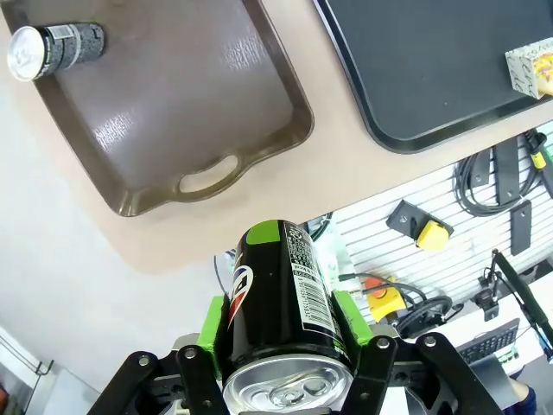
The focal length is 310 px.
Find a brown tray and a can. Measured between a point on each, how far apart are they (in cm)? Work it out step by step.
Brown tray: at (193, 86), depth ≈ 31.6 cm
Can: at (289, 363), depth ≈ 9.2 cm
Offset across the image ≈ 22.1 cm
Depth offset = 31.6 - 9.2 = 22.4 cm
Total distance = √(offset across the image² + depth offset²) = √(22.1² + 22.4²) = 31.5 cm
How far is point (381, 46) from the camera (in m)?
0.292
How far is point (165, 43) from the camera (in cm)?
28.6
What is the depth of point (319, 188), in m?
0.397
